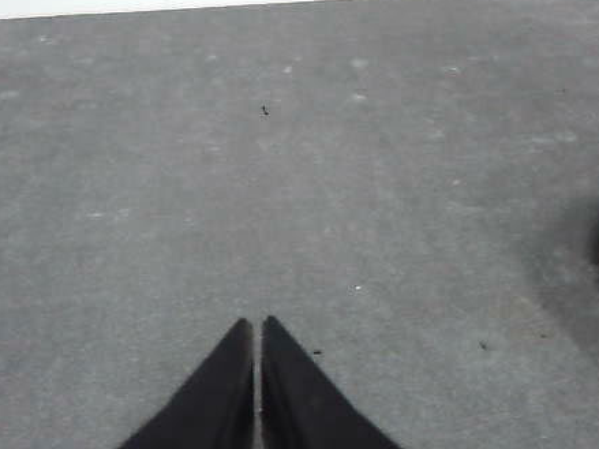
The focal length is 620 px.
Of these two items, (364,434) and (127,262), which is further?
(127,262)

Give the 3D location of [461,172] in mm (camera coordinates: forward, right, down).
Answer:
(398, 102, -33)

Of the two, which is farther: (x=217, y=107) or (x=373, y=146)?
(x=217, y=107)

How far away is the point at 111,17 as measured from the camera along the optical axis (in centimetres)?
65.5

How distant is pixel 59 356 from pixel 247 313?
3.38 inches

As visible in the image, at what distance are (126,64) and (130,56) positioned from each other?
2.0 cm

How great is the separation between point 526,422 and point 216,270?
0.509 ft

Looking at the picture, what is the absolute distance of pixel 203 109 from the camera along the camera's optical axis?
0.470m

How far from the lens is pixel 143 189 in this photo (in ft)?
1.247

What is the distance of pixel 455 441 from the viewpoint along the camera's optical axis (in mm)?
243

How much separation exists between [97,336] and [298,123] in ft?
0.755

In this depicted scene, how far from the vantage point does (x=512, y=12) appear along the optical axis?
25.58 inches

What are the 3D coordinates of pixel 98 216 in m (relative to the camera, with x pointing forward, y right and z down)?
(0.357, -0.117, -0.005)

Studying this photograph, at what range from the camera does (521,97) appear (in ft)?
1.594

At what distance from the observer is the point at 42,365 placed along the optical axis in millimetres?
268

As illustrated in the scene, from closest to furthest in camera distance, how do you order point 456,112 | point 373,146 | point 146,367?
point 146,367, point 373,146, point 456,112

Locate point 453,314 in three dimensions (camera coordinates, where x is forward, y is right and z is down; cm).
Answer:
(29.7, 7.1, 4.2)

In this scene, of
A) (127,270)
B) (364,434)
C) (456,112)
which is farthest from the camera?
(456,112)

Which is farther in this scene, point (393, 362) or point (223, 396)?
point (393, 362)

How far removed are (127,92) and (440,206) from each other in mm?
275

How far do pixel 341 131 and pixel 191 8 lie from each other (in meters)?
0.325

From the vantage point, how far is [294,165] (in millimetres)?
403

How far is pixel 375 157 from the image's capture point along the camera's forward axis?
413 mm
